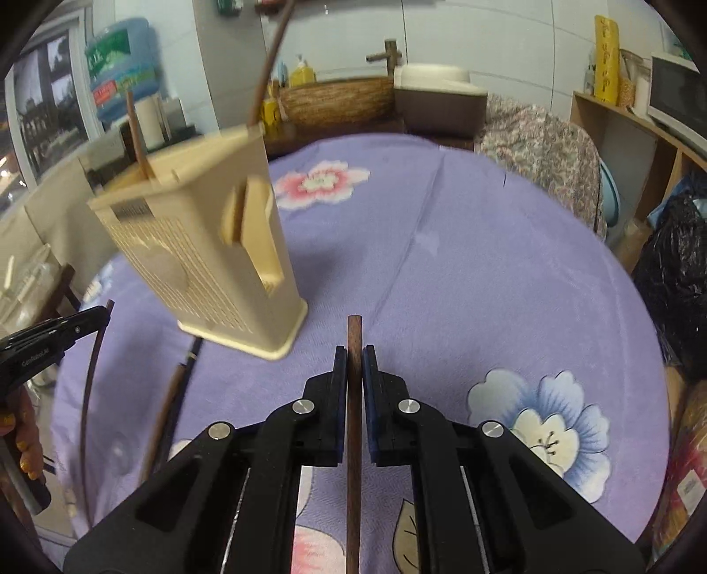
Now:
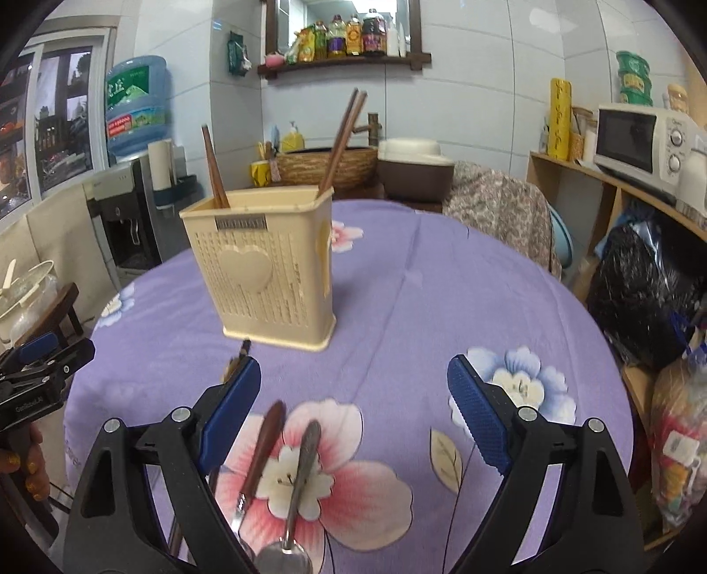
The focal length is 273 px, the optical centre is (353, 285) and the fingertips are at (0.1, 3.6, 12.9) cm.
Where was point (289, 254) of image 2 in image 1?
[187, 246]
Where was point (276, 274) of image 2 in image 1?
[188, 270]
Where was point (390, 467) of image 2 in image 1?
[339, 540]
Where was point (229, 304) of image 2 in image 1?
[167, 298]
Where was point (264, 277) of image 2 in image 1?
[179, 273]
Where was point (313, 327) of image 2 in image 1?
[258, 331]
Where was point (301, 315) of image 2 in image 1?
[237, 317]
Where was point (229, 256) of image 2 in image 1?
[140, 251]
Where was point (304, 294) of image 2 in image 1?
[226, 292]
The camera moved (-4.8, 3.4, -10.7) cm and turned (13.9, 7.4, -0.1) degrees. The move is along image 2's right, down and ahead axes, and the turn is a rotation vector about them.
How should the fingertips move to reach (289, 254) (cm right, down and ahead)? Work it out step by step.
Match in image 1: (187, 246)
Lens distortion: too large to triangulate
Estimated depth ≈ 21.9 cm
Right of the camera ≈ -5.3 cm
Down from the camera ≈ -2.5 cm
Offset = (right, down, depth) − fingertips = (-5.3, -2.5, 21.9) − (0.1, 3.6, 12.9) = (-5.4, -6.1, 9.0) cm
Would closing now pinch that exact spot? no
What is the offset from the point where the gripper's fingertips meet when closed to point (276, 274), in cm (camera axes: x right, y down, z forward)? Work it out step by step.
Match in image 1: (188, 270)
Lens distortion: too large to triangulate
Estimated depth ≈ 23.5 cm
Right of the camera ≈ -6.9 cm
Down from the camera ≈ -0.9 cm
Offset = (right, down, depth) − fingertips = (-6.9, -0.9, 23.5) − (0.1, 3.6, 12.9) = (-7.0, -4.5, 10.6) cm
Would closing now pinch that exact spot? no
